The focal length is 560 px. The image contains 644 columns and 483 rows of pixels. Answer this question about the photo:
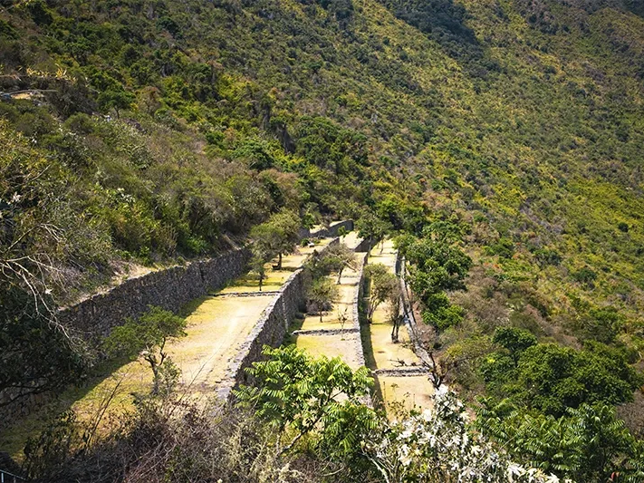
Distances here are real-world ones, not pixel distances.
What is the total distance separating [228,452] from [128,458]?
54.8 inches

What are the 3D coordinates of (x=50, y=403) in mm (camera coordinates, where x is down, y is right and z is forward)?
(3170, -5313, 10920)

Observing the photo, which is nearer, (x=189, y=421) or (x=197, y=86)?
(x=189, y=421)

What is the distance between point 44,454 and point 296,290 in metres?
21.2

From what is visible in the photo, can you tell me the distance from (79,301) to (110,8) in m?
61.2

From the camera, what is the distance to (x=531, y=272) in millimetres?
55010

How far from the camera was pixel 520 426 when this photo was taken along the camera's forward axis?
11242 mm

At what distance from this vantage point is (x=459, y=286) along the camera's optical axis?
3740cm

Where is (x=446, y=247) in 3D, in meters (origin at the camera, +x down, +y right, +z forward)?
(0.50, 9.75, 43.74)

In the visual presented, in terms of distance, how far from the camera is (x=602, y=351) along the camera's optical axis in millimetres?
25853

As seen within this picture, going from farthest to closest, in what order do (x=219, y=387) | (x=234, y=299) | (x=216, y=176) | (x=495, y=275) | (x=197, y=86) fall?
1. (x=197, y=86)
2. (x=495, y=275)
3. (x=216, y=176)
4. (x=234, y=299)
5. (x=219, y=387)

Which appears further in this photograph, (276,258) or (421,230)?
(421,230)

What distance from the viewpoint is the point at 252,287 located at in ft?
89.0

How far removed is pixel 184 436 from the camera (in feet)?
26.1

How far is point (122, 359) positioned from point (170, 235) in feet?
30.7

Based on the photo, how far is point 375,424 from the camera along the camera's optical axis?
822 cm

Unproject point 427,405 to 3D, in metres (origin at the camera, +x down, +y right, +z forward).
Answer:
(5.54, 3.55, 18.83)

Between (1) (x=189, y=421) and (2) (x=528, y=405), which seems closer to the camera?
(1) (x=189, y=421)

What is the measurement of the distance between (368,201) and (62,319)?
51767 mm

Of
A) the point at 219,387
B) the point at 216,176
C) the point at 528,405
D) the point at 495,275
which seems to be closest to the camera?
the point at 219,387

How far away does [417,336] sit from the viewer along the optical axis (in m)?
27.2

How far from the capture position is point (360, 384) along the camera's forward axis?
30.0 feet

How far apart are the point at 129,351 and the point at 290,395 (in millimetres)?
5078
